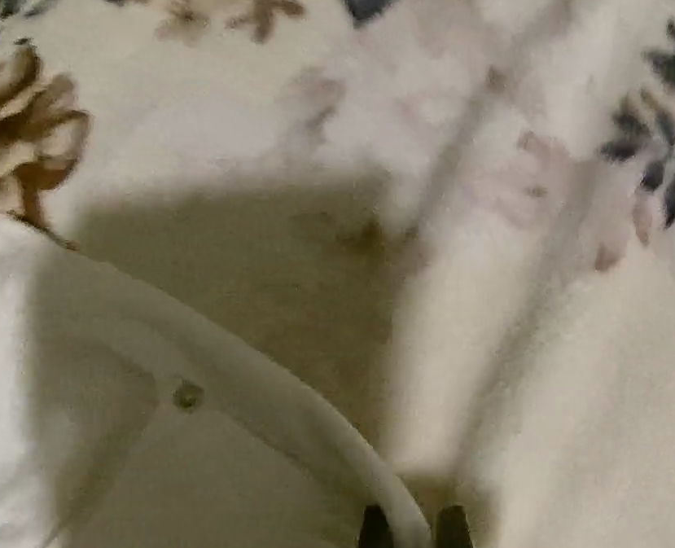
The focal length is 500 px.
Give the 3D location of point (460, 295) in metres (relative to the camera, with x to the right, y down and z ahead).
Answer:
(0.042, 0.007, 0.169)

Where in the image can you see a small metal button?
(184, 396)

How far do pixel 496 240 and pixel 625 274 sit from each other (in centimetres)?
5.4

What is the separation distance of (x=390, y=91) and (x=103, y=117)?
0.418 ft

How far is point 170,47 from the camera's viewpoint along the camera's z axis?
0.215 metres

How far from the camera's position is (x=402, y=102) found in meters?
0.192

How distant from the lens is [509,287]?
16.9cm

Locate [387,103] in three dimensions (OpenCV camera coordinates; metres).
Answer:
(0.018, -0.069, 0.193)

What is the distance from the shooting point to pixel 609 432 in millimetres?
155

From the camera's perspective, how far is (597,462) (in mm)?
153

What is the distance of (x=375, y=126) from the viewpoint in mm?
190

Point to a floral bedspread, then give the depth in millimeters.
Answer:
(611, 366), 161 millimeters

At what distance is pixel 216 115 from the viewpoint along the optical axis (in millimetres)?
198

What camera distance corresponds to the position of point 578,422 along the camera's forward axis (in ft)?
0.511
